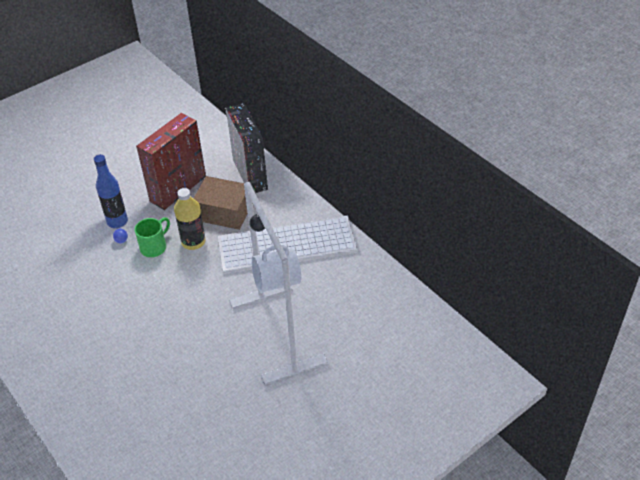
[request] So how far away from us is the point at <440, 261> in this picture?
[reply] 2.54 meters.
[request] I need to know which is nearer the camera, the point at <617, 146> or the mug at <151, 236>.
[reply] The mug at <151, 236>.
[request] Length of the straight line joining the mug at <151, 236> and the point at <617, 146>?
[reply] 2.26 meters.
